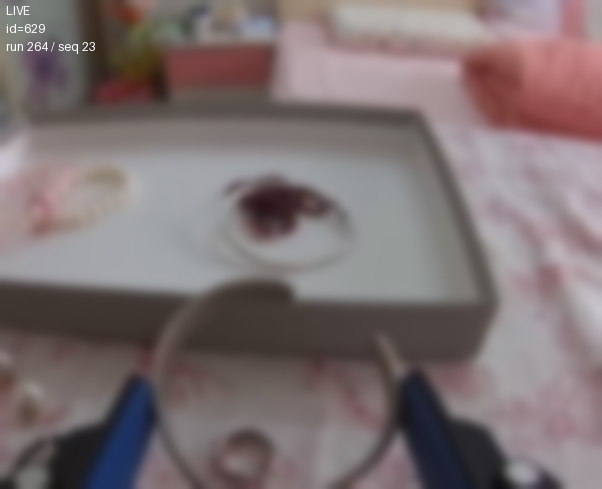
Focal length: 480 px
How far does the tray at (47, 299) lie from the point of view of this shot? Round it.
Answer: Approximately 0.18 metres
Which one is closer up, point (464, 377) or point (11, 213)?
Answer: Point (464, 377)
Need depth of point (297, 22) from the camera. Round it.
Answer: Approximately 1.94 metres
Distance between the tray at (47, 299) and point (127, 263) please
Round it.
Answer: Approximately 0.06 metres
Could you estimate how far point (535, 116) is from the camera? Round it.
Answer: Approximately 1.01 metres
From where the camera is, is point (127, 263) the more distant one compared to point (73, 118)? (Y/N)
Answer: N
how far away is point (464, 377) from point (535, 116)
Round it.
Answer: Approximately 1.02 metres
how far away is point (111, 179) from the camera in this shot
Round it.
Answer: Approximately 0.31 metres
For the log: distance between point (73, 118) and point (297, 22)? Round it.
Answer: Approximately 1.82 metres
